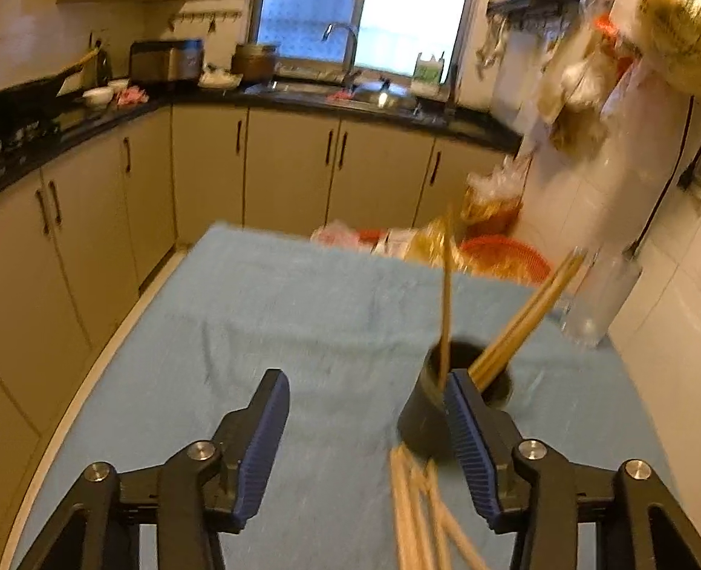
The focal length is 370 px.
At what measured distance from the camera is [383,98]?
1.408 meters

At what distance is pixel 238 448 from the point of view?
7.9cm

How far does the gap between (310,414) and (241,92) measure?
4.578 ft

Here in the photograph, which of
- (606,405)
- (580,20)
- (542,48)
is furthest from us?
(542,48)

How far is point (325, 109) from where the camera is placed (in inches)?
50.76

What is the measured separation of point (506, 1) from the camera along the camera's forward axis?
1134mm

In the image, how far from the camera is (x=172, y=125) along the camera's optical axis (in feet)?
4.384

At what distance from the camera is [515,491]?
0.216ft

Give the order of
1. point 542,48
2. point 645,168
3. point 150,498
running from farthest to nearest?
point 542,48 > point 645,168 > point 150,498

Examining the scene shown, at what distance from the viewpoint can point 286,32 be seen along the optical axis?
1.659 metres

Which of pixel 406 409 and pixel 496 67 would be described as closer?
pixel 406 409

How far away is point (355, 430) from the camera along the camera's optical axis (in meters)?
0.343

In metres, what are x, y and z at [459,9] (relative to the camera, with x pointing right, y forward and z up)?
(0.552, 1.495, 1.446)

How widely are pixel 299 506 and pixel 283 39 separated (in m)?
2.095

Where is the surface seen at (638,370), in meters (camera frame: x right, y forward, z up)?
(0.561, 0.554, -0.171)

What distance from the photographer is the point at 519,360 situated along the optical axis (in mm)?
455

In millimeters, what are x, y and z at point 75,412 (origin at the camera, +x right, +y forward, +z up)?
(-916, 928, -422)

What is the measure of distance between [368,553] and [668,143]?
795 millimetres

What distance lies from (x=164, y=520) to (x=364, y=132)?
1420 mm

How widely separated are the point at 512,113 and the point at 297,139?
904 millimetres

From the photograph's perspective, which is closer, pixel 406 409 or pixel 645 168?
pixel 406 409

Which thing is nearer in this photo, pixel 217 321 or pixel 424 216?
pixel 217 321

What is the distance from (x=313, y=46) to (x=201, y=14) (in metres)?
0.653
